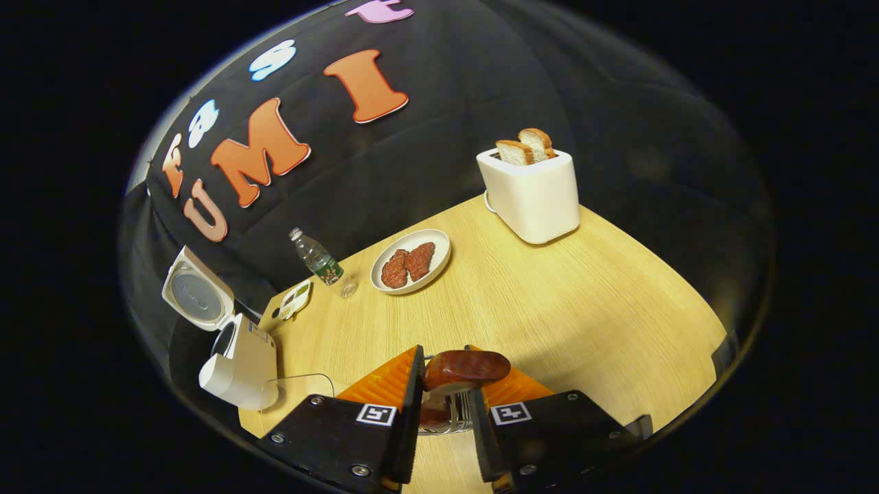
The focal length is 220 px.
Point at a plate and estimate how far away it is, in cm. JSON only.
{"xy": [426, 235], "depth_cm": 55.2}
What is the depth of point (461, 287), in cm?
38.4
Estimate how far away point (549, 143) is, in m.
0.26
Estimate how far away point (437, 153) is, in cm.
58.0
